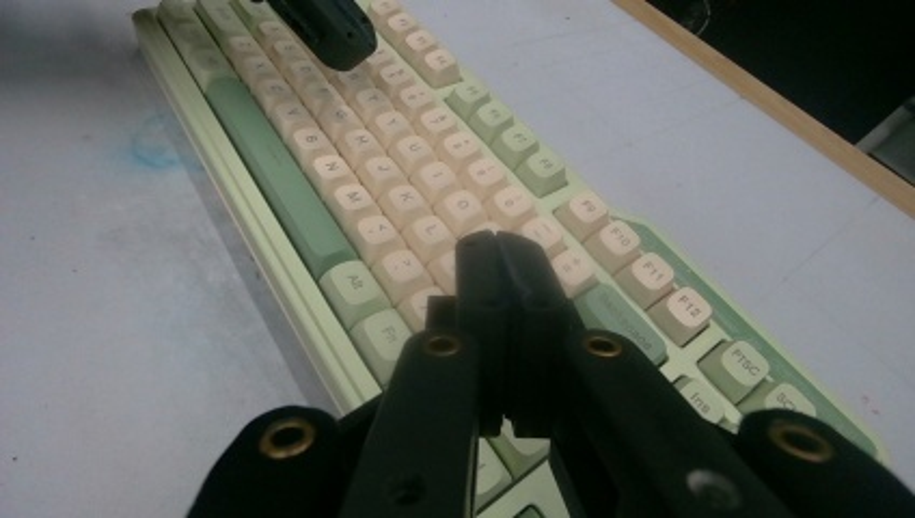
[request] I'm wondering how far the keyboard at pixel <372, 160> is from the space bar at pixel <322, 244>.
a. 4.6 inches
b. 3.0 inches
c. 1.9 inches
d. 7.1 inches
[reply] c
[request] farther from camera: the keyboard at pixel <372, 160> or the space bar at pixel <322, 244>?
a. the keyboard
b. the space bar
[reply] a
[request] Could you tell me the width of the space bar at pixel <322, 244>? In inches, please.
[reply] 0.6 inches
